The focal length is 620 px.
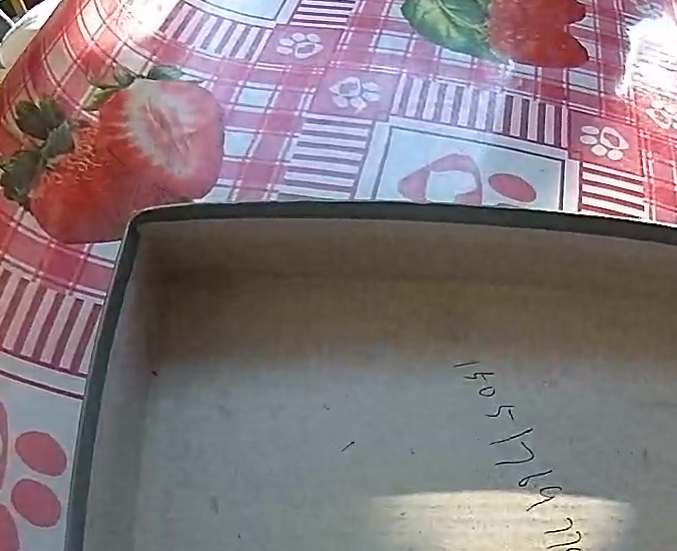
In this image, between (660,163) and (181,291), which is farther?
(660,163)

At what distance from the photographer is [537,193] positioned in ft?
0.700

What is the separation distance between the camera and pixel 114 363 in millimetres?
154

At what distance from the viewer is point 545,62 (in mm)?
253

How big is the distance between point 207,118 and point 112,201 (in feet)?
0.168

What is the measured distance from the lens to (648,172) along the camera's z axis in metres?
0.220

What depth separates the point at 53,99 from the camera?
0.200 metres

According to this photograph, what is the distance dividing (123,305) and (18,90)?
88 mm

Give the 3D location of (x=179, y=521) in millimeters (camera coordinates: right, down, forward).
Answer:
(-45, 64, 155)

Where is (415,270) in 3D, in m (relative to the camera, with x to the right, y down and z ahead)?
(0.022, -0.001, 0.182)

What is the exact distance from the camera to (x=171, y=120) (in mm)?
230

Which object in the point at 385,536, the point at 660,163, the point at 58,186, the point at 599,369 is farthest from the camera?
the point at 660,163

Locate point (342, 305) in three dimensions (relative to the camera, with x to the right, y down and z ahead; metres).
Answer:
(0.001, 0.009, 0.184)

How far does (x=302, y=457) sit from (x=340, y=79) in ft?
0.509

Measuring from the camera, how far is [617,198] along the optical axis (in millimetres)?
212

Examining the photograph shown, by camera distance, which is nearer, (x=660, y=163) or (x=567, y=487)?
(x=567, y=487)

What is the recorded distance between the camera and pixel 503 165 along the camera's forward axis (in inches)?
8.68

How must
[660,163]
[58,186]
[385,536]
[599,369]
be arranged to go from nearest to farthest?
[385,536] → [599,369] → [58,186] → [660,163]

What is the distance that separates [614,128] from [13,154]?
0.724 ft

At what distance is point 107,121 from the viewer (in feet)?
0.712

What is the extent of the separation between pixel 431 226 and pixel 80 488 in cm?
11.2

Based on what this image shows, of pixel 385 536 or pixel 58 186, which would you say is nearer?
pixel 385 536

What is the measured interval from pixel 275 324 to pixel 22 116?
0.372 ft
